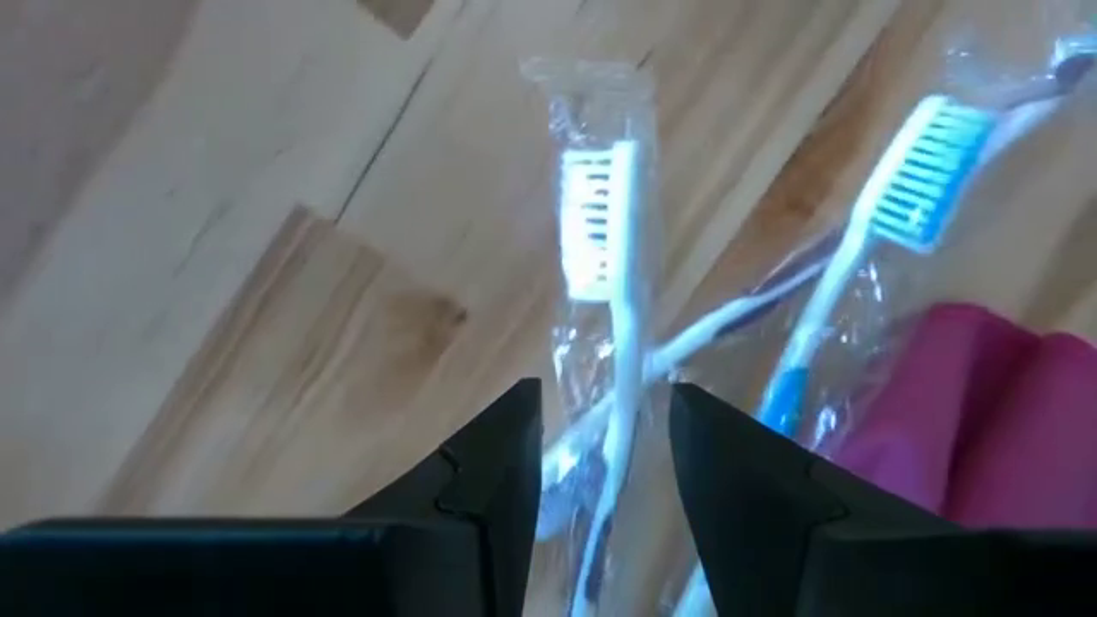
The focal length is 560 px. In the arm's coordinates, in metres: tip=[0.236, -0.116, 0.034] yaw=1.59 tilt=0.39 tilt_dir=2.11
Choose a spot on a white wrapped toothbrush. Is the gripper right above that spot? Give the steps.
White wrapped toothbrush: pixel (604, 257)
Where the gripper would land: (557, 375)
Offset right in the image ≈ 0.010 m
Offset up in the image ≈ 0.029 m
Image right, in the arm's axes = (cos(yaw), sin(yaw)) = (cos(1.59), sin(1.59)) = (-0.019, 1.000)
Image up, in the arm's axes = (-sin(yaw), cos(yaw)) = (-1.000, -0.019)
Move = offset right · image right + offset up · image up = 0.010 · (-0.019, 1.000) + 0.029 · (-1.000, -0.019) = (-0.029, 0.009) m
New position = tip + move = (0.236, -0.116) + (-0.029, 0.009) = (0.207, -0.107) m
Length of the move = √((-0.029)² + 0.009²) = 0.030 m
Lined up (within 0.02 m)? 0.030 ≥ 0.02, so no
